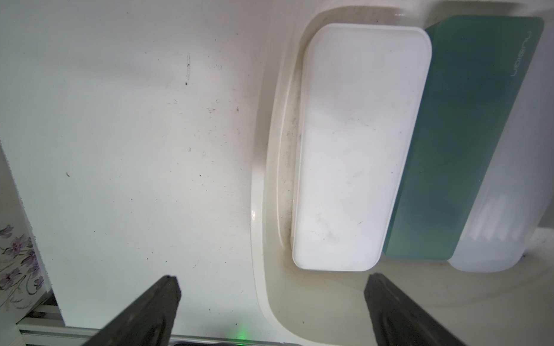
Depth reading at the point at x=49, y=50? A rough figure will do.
0.16 m
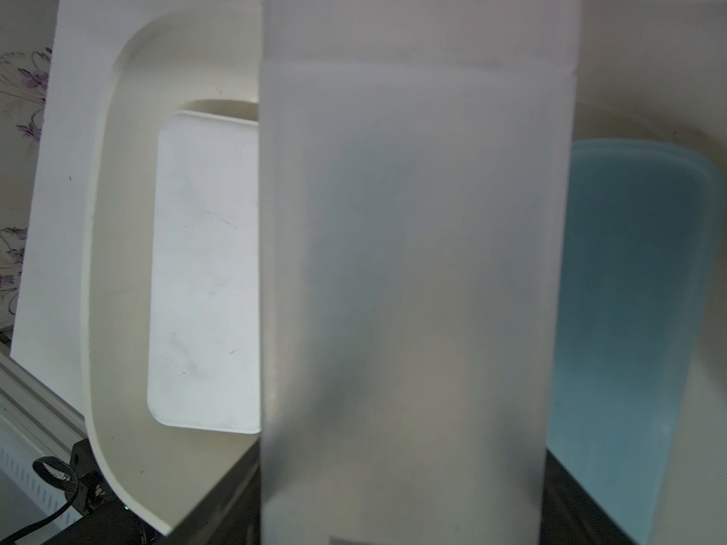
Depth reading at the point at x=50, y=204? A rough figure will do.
0.34 m
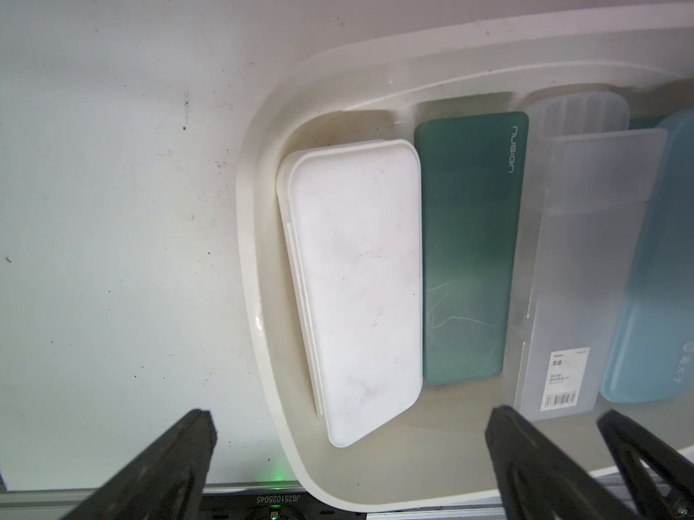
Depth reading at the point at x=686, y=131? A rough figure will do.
0.17 m
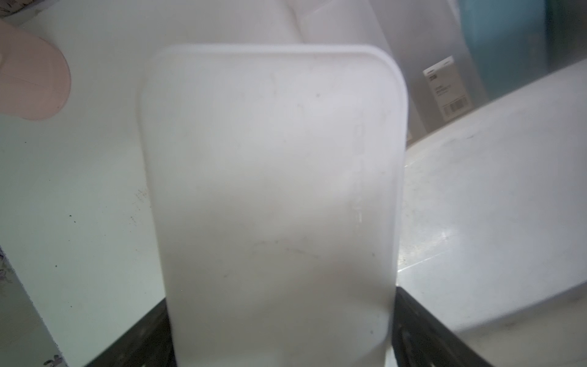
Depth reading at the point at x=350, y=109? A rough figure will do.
0.07 m
